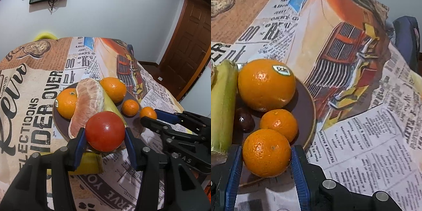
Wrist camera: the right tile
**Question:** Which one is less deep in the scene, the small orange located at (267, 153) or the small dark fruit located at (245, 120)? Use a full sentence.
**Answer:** Of the small dark fruit located at (245, 120) and the small orange located at (267, 153), the one nearer the lens is the small orange.

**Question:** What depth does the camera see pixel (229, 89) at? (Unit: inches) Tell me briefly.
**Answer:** From the lens, pixel (229, 89) is about 6.4 inches away.

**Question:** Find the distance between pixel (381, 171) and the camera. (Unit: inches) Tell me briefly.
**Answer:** The camera depth at pixel (381, 171) is 6.6 inches.

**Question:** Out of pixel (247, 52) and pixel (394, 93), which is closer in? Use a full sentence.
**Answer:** Between pixel (247, 52) and pixel (394, 93), the one more in the foreground is pixel (394, 93).

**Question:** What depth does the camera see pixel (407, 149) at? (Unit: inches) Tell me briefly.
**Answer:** The distance from the camera to pixel (407, 149) is 7.3 inches.

